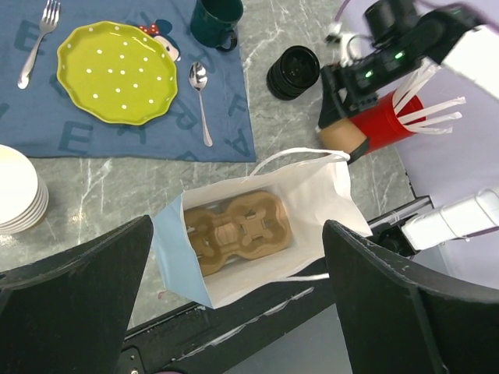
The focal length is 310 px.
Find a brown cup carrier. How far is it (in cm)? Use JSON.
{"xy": [252, 230], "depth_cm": 54.5}
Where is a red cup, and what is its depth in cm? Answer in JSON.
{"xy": [378, 122], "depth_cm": 64.8}
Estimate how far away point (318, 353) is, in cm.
59.6
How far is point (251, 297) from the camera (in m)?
0.563
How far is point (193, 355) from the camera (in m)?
0.496
